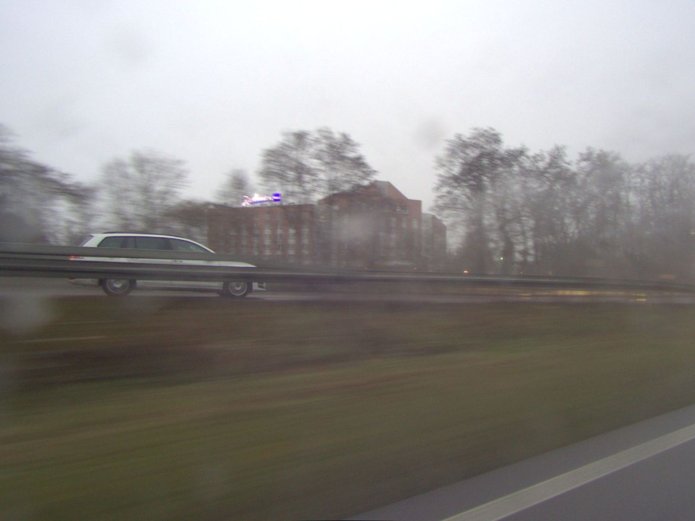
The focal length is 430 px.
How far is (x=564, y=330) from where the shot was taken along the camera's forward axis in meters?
10.3

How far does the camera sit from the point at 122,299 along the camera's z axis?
7.28 meters

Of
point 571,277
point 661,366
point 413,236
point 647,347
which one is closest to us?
point 661,366

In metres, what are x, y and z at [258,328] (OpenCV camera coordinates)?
(-1.52, 1.11, 7.32)

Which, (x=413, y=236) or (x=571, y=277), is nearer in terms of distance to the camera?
(x=571, y=277)

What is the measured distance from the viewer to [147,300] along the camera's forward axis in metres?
7.48

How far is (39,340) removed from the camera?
5.99 metres

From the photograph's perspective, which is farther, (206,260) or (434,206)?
(434,206)

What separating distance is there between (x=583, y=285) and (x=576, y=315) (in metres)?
2.26

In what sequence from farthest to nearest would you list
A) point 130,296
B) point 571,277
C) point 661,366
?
point 571,277 → point 130,296 → point 661,366

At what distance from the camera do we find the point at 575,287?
512 inches

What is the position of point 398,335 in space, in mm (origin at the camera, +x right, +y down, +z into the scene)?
(1003, 1413, 8388)

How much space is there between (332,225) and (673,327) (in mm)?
39365

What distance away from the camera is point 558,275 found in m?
12.7

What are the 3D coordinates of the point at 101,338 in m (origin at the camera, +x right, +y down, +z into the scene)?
(-3.55, 1.08, 6.19)

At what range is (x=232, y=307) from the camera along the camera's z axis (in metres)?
7.82

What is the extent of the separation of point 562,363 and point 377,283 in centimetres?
412

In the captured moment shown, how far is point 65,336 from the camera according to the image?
622 centimetres

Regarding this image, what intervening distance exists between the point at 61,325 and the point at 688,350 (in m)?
10.6

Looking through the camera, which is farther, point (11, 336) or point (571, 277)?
point (571, 277)

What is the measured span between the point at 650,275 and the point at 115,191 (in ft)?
149

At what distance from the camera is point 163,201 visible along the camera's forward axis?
40.1 meters

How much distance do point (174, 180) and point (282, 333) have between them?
4136cm
